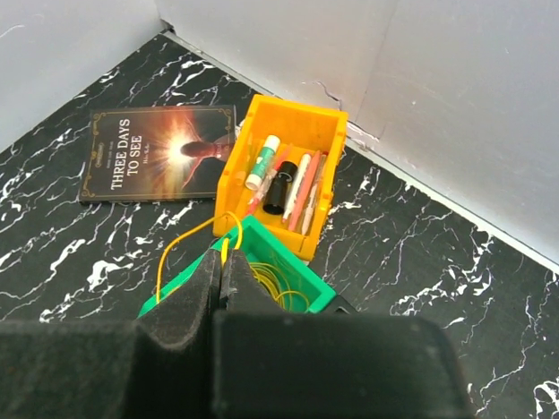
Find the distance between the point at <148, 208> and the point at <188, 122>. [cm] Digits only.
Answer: 13.8
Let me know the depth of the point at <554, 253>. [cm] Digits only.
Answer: 48.2
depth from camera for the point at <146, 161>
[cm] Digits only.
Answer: 51.8
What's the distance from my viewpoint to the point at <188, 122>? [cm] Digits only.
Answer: 54.5
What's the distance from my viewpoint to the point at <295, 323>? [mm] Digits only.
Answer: 33
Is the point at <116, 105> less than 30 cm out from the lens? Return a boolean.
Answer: false
